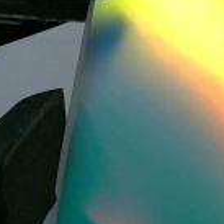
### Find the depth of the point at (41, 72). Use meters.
0.377

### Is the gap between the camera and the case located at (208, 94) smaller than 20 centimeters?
yes

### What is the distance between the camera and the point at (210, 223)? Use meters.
0.082

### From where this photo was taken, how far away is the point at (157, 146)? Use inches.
3.6

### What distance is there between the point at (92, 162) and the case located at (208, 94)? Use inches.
1.4

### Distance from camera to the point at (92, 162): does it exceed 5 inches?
no

